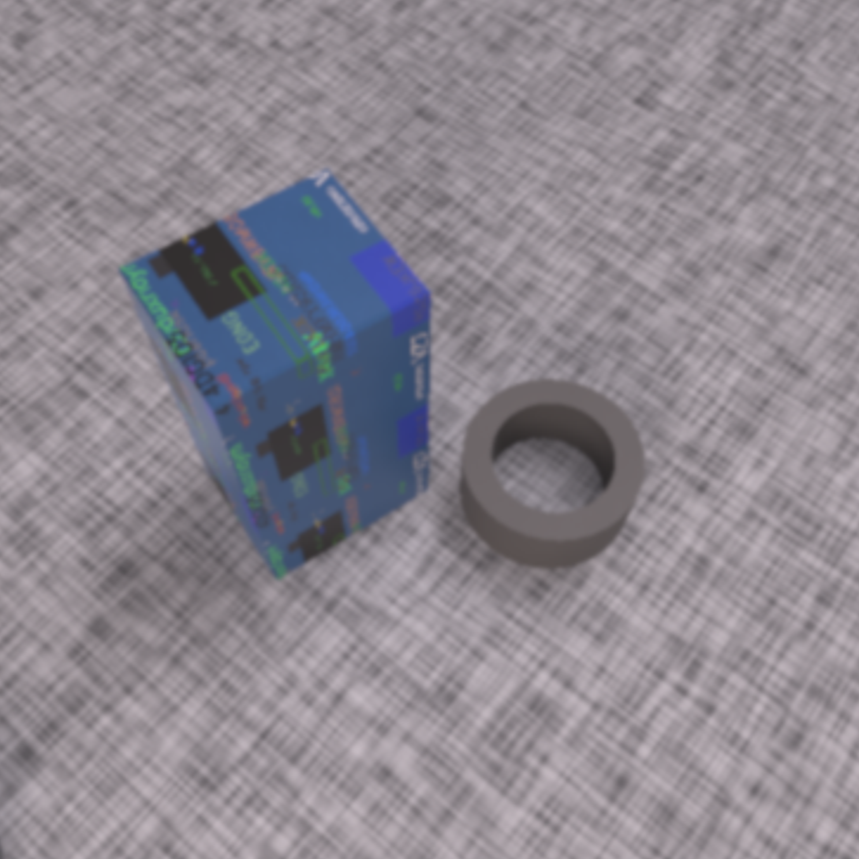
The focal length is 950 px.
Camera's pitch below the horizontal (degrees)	60°
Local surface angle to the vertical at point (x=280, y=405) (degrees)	0°
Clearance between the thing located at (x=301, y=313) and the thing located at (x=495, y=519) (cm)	0.8 cm
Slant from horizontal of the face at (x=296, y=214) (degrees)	0°
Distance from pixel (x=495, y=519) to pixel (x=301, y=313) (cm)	8.0 cm
